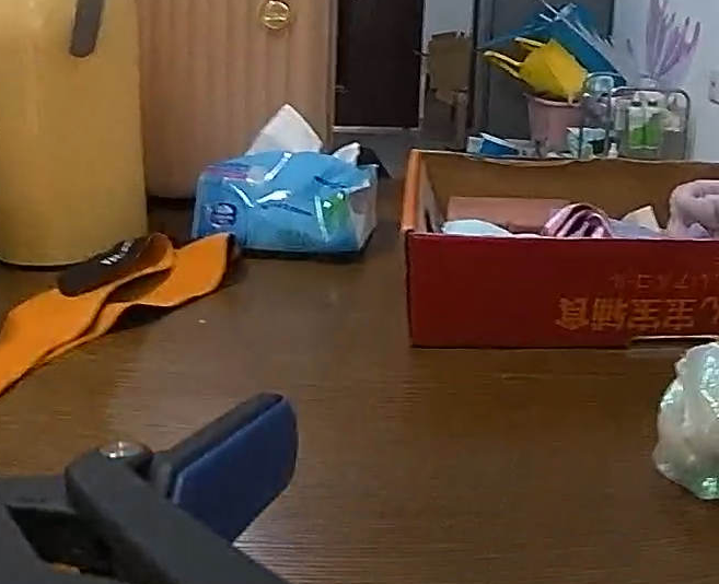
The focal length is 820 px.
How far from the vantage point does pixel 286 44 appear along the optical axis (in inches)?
26.94

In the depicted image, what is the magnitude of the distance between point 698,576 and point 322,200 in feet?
1.330

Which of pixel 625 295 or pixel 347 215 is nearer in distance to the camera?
pixel 625 295

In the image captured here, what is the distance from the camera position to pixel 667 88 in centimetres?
236.2

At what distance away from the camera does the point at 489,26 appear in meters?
3.128

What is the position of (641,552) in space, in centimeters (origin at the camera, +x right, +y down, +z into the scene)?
(10.5, 10.5, 29.7)

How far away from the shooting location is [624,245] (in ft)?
1.450

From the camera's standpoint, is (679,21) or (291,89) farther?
(679,21)

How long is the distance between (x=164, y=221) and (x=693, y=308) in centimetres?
44.9

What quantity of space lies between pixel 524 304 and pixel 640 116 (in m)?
1.810

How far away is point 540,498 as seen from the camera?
13.27 inches

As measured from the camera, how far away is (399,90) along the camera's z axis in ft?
16.165

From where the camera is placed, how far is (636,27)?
2718 mm

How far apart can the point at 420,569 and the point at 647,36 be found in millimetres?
2670

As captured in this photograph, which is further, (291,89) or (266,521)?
(291,89)

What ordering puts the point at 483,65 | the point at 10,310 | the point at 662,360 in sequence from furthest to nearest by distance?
the point at 483,65, the point at 10,310, the point at 662,360

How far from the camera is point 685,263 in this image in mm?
444

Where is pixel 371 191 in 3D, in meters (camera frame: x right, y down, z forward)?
(0.009, -0.077, 0.635)

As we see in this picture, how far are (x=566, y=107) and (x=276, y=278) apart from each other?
2.307m

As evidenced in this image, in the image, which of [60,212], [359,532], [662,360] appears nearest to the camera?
[359,532]

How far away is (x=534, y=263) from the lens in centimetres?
44.9

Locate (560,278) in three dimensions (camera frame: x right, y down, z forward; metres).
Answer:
(0.113, -0.007, 0.453)

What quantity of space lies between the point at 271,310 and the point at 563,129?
2.410m
